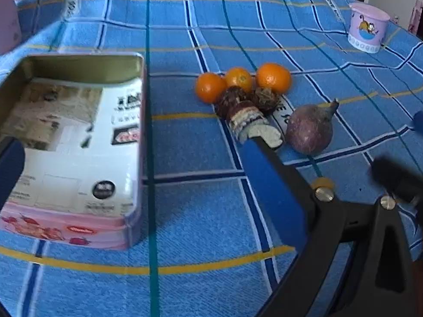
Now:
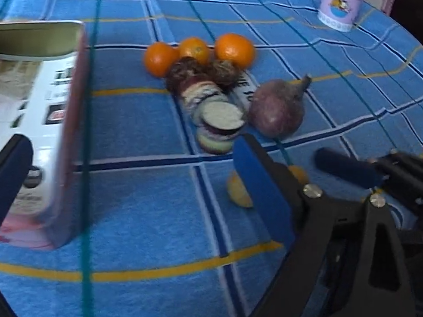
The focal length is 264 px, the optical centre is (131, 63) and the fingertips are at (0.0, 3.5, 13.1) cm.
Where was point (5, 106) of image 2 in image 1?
[73, 128]
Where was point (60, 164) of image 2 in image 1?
[138, 178]
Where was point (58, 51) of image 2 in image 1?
[116, 79]
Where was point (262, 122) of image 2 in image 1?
[297, 142]
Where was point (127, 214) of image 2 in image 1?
[187, 219]
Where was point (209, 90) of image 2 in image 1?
[253, 115]
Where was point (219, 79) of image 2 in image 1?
[261, 105]
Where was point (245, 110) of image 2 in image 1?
[283, 131]
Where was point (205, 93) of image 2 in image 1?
[250, 117]
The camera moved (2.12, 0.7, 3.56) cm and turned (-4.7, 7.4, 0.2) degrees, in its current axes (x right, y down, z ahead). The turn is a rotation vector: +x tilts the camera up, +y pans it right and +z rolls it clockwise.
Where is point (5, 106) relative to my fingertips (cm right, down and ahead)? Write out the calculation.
Match in image 1: (73, 128)
Lens distortion: too large to triangulate
Estimated depth ≈ 21.4 cm
Right of the camera ≈ -11.2 cm
Down from the camera ≈ 3.8 cm
From the fingertips = (right, down, depth) − fingertips = (-11.2, 3.8, 21.4) − (0.0, 3.5, 13.1) = (-11.2, 0.3, 8.3) cm
Between the fingers? no
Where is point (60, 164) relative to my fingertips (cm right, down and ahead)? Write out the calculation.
Match in image 1: (138, 178)
Lens distortion: too large to triangulate
Estimated depth ≈ 12.6 cm
Right of the camera ≈ -3.7 cm
Down from the camera ≈ 5.2 cm
From the fingertips = (right, down, depth) − fingertips = (-3.7, 5.2, 12.6) − (0.0, 3.5, 13.1) = (-3.7, 1.7, -0.5) cm
Between the fingers? maybe
